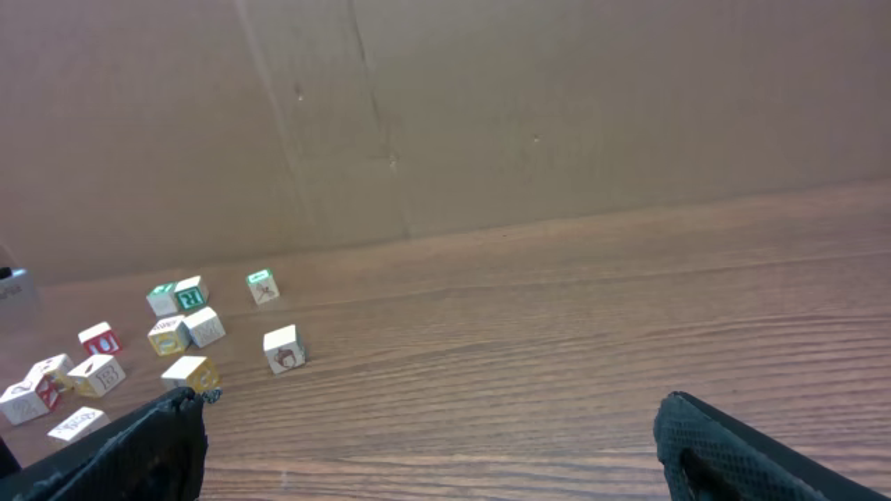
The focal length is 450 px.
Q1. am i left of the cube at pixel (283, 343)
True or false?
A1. false

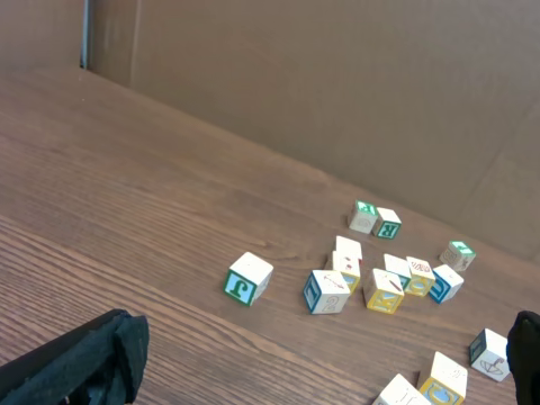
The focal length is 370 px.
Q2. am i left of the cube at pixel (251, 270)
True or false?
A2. false

